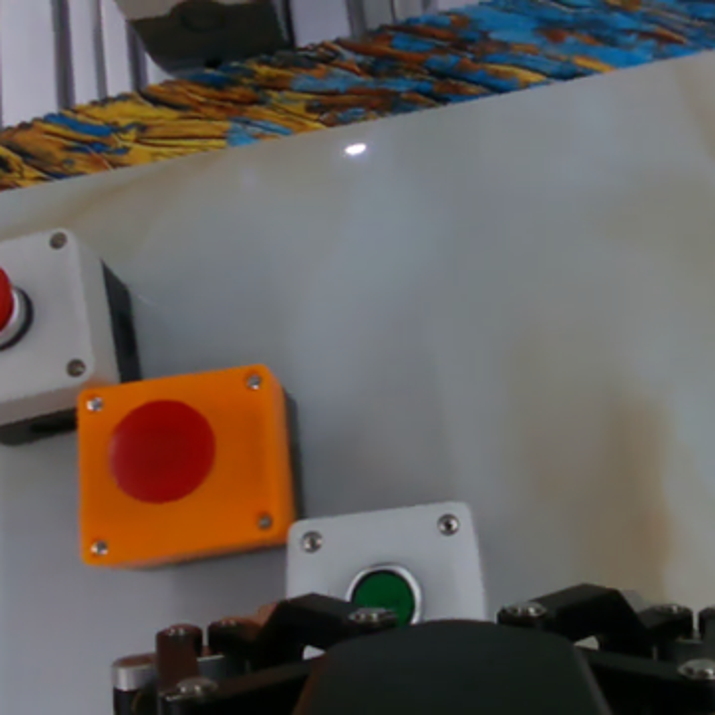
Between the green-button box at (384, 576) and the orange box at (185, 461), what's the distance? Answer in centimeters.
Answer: 8.8 cm
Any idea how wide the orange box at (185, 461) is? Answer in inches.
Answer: 3.3 in
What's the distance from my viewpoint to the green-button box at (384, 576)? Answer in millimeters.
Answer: 331 mm
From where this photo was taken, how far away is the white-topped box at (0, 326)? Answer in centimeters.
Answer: 35.6 cm
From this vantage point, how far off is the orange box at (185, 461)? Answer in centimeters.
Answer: 34.4 cm
